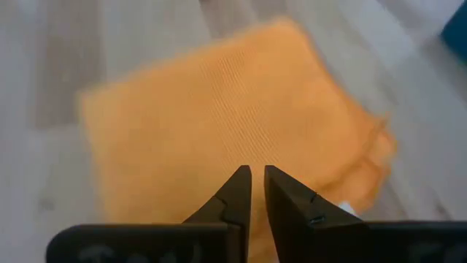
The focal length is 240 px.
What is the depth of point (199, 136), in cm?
14.5
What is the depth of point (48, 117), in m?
0.152
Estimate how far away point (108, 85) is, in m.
0.165
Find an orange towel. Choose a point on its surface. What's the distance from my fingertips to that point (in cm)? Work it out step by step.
Where the fingertips would meet: at (257, 173), depth: about 10.9 cm
Orange towel: at (242, 103), depth: about 15.7 cm
Forward = object depth - fingertip depth = 15.7 - 10.9 = 4.8 cm
Right of the fingertips: about -0.5 cm
Down from the fingertips: about -3.8 cm
Distance = sqrt(forward^2 + right^2 + down^2) = sqrt(4.8^2 + (-0.5)^2 + (-3.8)^2) = 6.1 cm
